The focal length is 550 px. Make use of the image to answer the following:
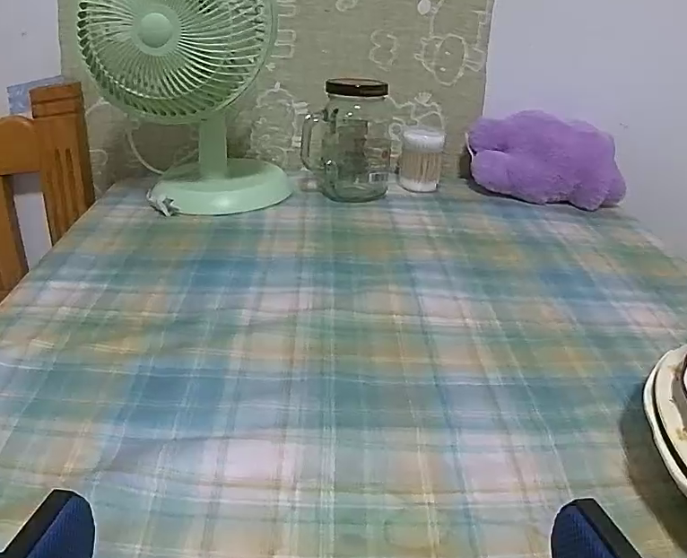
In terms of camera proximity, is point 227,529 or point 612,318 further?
point 612,318

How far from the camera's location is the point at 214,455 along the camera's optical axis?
0.917 ft

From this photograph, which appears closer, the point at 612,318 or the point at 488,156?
the point at 612,318

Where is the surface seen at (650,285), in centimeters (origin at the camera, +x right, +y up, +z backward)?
(31.6, 0.0, -50.6)

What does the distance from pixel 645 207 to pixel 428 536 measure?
77.8cm

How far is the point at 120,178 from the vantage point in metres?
0.759

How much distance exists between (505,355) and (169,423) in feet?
0.767

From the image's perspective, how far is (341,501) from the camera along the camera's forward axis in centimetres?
25.8

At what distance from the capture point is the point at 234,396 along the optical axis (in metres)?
0.326

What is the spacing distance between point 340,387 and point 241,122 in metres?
0.508

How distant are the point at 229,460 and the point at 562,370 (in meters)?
0.238

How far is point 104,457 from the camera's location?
270 mm

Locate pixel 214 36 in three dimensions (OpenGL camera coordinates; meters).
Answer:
(-0.119, 0.233, -0.479)

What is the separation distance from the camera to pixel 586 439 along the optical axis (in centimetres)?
30.4

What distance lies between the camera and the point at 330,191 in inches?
25.88

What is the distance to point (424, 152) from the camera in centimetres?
68.1

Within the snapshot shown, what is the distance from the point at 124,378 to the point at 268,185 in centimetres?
35.7

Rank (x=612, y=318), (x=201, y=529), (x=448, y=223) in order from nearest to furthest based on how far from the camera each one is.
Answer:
1. (x=201, y=529)
2. (x=612, y=318)
3. (x=448, y=223)

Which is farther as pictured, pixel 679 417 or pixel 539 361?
pixel 539 361

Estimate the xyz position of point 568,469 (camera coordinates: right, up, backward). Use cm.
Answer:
(12.9, -10.5, -28.1)

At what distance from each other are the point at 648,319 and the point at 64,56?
78.4cm

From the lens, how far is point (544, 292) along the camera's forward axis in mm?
473

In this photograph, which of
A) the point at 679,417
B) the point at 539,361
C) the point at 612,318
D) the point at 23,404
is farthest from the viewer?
the point at 612,318
